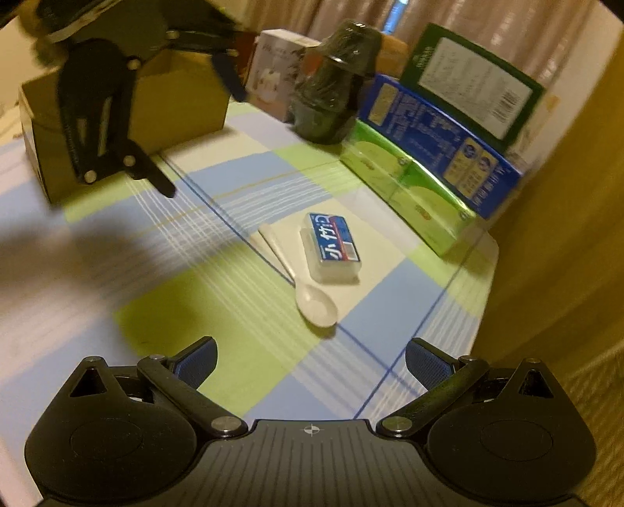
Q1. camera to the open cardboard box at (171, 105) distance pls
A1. 342 mm

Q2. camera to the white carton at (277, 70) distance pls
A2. 494 mm

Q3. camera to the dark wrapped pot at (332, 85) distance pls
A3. 447 mm

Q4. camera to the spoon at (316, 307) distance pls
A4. 302 mm

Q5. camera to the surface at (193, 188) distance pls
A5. 362 mm

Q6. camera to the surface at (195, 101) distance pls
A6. 377 mm

